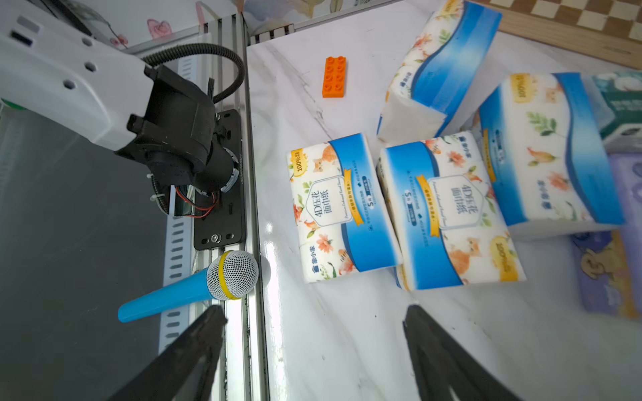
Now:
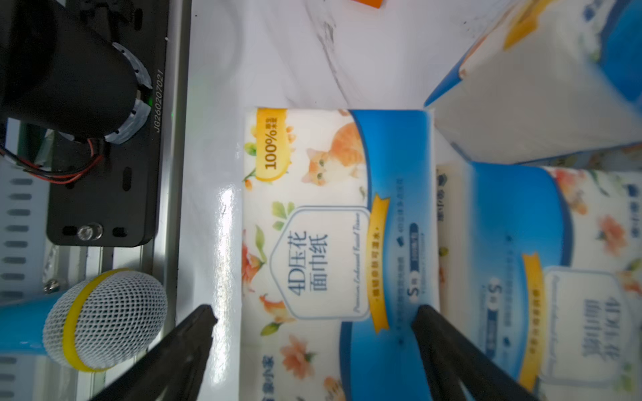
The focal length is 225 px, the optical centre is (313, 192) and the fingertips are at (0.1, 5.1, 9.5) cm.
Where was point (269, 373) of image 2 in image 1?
[313, 254]
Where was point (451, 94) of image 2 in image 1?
[382, 125]
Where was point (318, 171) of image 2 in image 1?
[319, 166]
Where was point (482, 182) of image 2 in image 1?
[391, 153]
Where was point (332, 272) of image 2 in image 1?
[332, 204]
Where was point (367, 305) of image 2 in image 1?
[350, 214]
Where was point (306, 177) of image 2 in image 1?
[314, 170]
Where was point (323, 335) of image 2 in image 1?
[334, 231]
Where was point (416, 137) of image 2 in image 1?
[357, 143]
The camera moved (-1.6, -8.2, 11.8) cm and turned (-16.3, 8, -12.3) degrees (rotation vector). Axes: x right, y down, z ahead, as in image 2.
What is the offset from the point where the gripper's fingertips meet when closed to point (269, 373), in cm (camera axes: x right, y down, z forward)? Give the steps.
In image 1: (313, 254)
Lens distortion: small
Corrected for the turn = (313, 254) rotated by (16.3, -8, 12.3) degrees = (276, 184)
Shift in y = 184 - 373 = -189 px
Pixels from centre = 184 - 192 = -8 px
Depth = (focal length × move down - pixels from centre × move ahead) / shift = (225 × (-8.2) - (-8) × 11.8) / (-189) = (-1845 - (-94.4)) / (-189) = -1750.6 / (-189) = 9.3 cm
Right of the camera ≈ -1.8 cm
Down from the camera ≈ 7.0 cm
From the fingertips = (right, down, depth) - fingertips = (-1.8, 7.0, 9.3) - (0.1, 5.1, 9.5) = (-1.9, 1.9, -0.2) cm
Between the fingers? maybe
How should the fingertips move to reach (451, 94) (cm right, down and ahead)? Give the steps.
In image 1: (382, 125)
Lens distortion: small
Corrected for the turn = (382, 125) rotated by (16.3, -8, 12.3) degrees = (376, 67)
Shift in x = 376 - 451 = -75 px
Pixels from centre = 376 - 313 = 63 px
Depth = (focal length × move right - pixels from centre × move ahead) / shift = (225 × (-1.6) - 63 × 11.8) / (-75) = (-360 - 743.4) / (-75) = -1103.4 / (-75) = 14.7 cm
Right of the camera ≈ 9.1 cm
Down from the camera ≈ -6.0 cm
From the fingertips = (right, down, depth) - fingertips = (9.1, -6.0, 14.7) - (0.1, 5.1, 9.5) = (9.0, -11.1, 5.2) cm
Between the fingers? no
